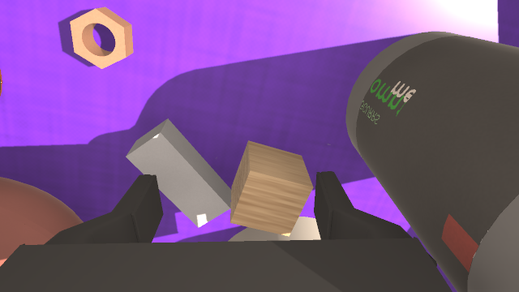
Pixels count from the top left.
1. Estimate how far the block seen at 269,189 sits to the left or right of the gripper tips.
Maybe 1.4 cm right.
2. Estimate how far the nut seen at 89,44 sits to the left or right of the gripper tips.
Maybe 5.7 cm left.
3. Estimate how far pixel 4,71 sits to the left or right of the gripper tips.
Maybe 9.8 cm left.
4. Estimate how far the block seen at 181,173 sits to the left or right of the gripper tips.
Maybe 2.5 cm left.
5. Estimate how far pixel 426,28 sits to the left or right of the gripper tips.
Maybe 8.1 cm right.
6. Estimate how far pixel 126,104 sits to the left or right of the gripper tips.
Maybe 5.0 cm left.
